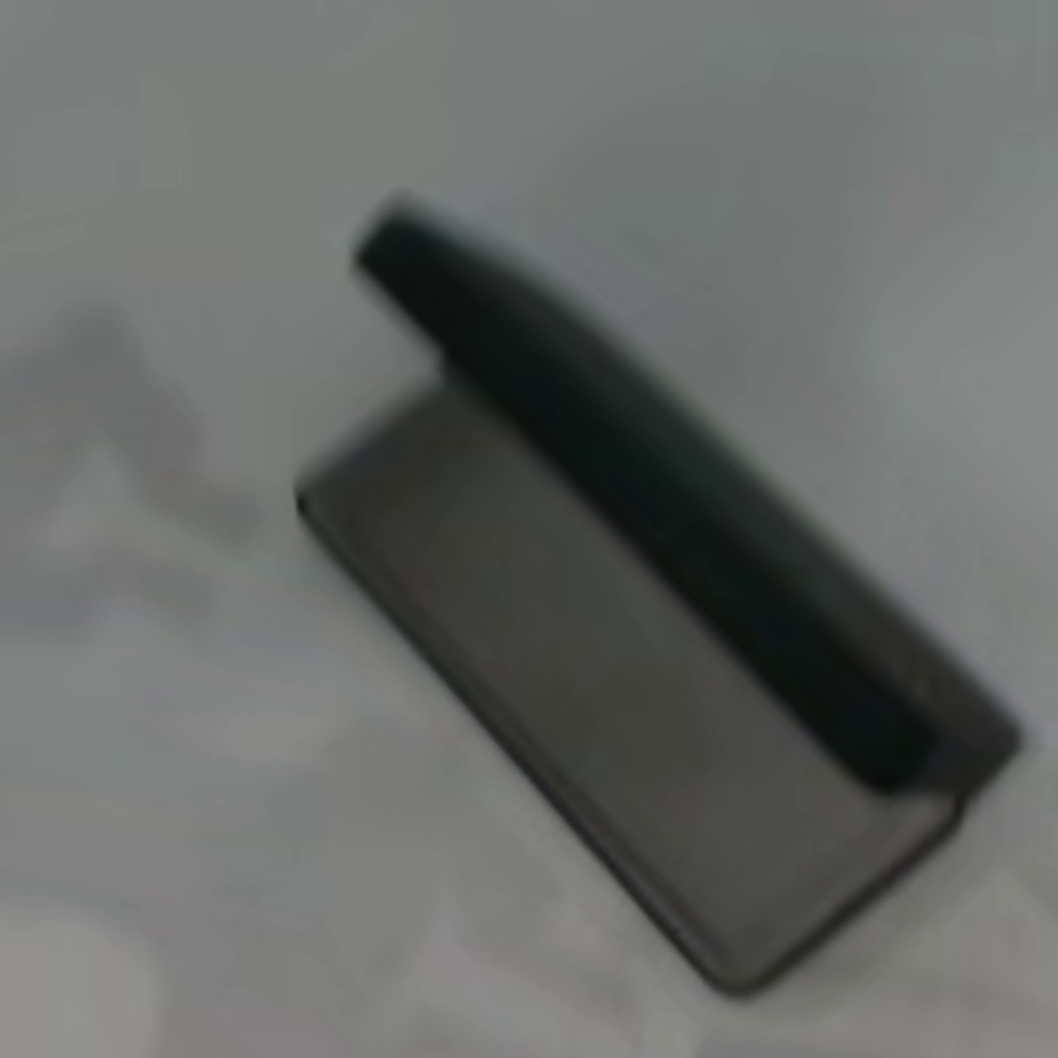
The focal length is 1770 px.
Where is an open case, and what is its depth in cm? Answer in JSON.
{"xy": [649, 707], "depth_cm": 40.1}
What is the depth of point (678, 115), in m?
0.467
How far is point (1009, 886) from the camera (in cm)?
37.5
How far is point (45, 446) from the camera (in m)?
0.475
